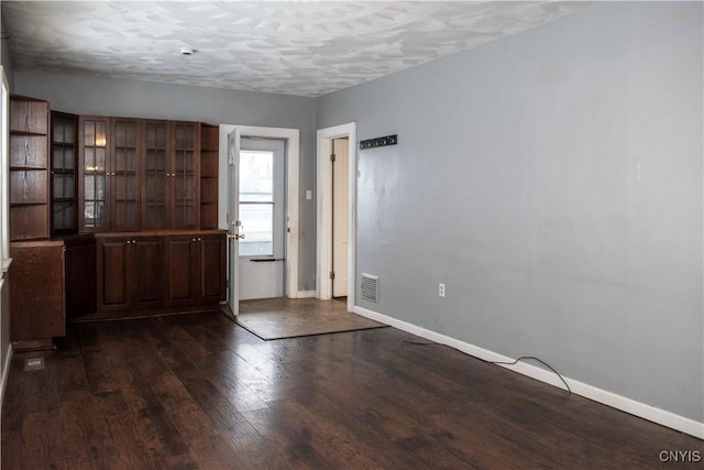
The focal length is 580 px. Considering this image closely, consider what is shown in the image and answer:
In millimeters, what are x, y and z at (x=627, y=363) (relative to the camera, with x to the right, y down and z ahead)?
(1660, 775, 3490)

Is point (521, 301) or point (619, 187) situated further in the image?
point (521, 301)

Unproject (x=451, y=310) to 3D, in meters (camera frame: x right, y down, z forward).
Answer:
(0.85, 0.65, 4.93)

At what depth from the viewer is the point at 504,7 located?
3666mm

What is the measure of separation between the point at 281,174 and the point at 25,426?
459cm

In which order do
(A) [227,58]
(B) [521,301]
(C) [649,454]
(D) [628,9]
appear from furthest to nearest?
(A) [227,58] → (B) [521,301] → (D) [628,9] → (C) [649,454]

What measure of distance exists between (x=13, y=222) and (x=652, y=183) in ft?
15.4

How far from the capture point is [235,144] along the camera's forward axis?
19.6ft

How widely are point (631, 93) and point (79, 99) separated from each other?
5.16 metres

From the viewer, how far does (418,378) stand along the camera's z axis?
4.07 metres

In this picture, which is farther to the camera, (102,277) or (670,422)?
(102,277)

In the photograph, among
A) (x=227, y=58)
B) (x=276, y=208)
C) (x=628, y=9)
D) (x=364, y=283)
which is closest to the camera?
(x=628, y=9)

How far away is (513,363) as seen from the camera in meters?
4.30

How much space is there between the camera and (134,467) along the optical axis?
8.84 ft

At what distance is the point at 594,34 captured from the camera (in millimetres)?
3654

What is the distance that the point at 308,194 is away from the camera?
7238 mm

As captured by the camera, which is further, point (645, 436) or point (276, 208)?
point (276, 208)

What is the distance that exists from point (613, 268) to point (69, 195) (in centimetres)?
500

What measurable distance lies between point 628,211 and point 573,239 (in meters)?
0.43

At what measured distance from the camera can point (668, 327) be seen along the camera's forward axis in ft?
10.7

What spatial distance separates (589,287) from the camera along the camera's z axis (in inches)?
146

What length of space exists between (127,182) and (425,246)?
319 centimetres

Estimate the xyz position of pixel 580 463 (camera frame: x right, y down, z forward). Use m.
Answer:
(1.09, 1.10, 2.77)
